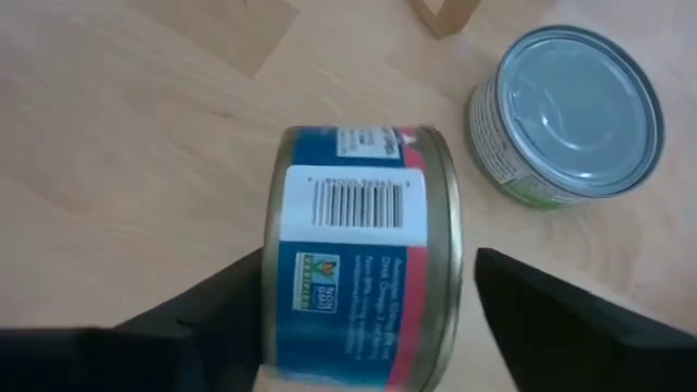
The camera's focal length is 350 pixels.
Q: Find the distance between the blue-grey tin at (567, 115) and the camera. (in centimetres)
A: 15.9 cm
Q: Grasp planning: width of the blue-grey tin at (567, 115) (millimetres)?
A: 87 mm
